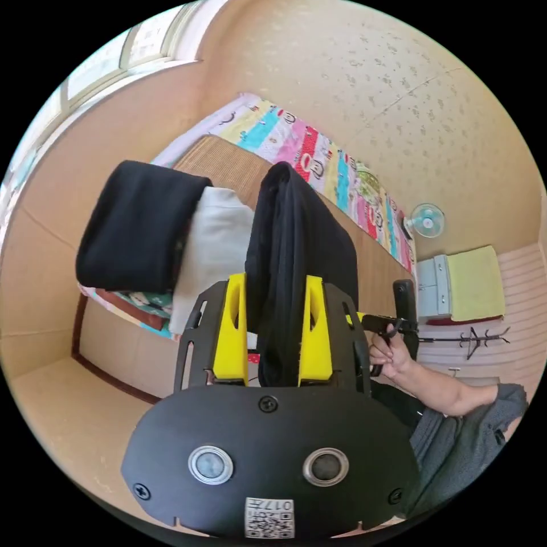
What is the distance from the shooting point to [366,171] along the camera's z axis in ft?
4.17

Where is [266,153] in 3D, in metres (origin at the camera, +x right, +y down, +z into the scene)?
(-0.061, -0.836, 0.885)

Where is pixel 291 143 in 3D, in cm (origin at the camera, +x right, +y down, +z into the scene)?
(12.7, -106.8, 100.1)

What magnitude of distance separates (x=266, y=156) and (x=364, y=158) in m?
1.21

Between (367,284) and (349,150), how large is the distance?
1.43 m

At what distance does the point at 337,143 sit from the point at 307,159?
2.200 feet

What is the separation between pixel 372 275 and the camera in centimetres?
110.4

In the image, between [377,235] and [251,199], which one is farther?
[377,235]

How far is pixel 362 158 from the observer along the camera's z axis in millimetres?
1301

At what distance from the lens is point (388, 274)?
3.982 ft

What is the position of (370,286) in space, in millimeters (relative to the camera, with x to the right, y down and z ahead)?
(710, 59, 1075)

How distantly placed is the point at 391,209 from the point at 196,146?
202.4cm

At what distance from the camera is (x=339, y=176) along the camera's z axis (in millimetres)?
1156

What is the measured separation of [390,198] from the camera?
1.57 metres

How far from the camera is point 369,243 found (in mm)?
1152

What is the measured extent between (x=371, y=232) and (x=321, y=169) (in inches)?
26.19

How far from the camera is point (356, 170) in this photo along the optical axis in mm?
1310

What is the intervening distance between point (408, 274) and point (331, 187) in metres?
1.28

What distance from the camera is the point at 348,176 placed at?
121.8 cm
